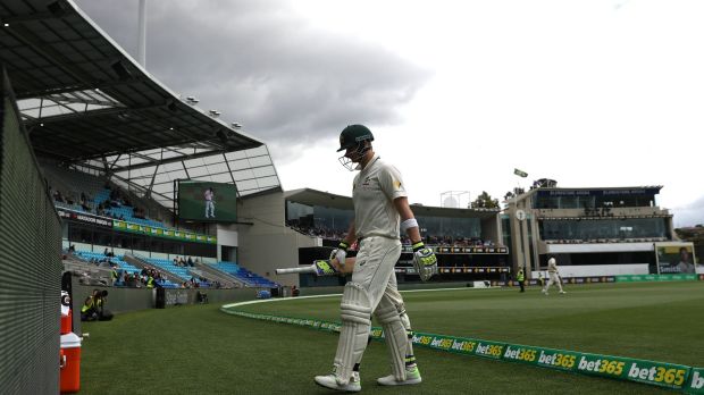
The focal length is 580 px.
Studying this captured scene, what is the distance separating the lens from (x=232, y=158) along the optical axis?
54531 mm

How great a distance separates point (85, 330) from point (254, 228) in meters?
47.1

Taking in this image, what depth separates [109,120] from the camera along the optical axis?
40.5m

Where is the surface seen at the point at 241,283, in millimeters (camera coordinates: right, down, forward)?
(-10298, 7974, 54281)

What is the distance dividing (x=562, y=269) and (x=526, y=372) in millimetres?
77425

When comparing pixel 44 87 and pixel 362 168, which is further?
pixel 44 87

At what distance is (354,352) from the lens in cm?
498

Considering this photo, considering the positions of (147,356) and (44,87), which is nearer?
(147,356)

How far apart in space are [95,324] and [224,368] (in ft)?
41.3

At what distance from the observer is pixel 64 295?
7992 millimetres

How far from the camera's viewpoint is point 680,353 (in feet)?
22.2

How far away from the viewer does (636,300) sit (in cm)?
2023

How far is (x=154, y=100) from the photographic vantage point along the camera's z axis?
36.9 m

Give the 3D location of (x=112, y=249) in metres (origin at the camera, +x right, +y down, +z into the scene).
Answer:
(-18.23, 3.94, 44.50)

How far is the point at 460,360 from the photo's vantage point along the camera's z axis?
7.28 m

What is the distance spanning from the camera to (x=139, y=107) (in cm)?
3719

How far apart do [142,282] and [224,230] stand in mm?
23141

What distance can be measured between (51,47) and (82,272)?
11339 mm

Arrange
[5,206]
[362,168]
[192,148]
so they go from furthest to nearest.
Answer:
[192,148] > [362,168] > [5,206]

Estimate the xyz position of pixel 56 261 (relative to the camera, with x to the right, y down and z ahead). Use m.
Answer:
(-3.03, 0.66, 5.98)

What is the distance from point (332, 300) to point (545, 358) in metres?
30.8

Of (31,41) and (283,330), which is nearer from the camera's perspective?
(283,330)

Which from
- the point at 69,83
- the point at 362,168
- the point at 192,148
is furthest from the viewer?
the point at 192,148
